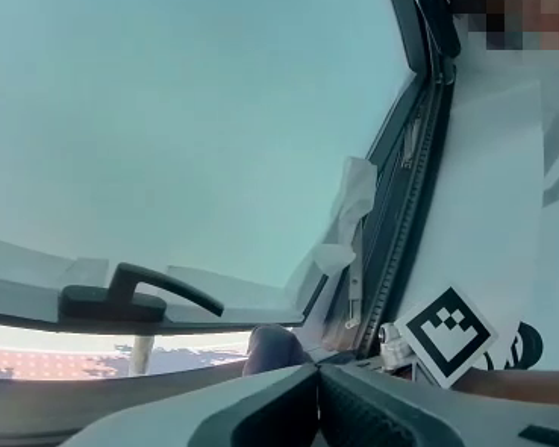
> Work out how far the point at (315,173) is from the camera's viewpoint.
I'd estimate 43.4 cm.
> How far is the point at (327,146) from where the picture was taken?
I'd say 43.2 cm.
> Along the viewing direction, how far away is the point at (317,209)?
46.9 cm, roughly.
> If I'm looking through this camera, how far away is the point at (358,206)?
47.6 cm from the camera.
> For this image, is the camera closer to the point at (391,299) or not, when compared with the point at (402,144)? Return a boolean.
True
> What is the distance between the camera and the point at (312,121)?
Around 38.3 cm.
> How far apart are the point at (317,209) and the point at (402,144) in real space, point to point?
Straight line: 29.8 cm.
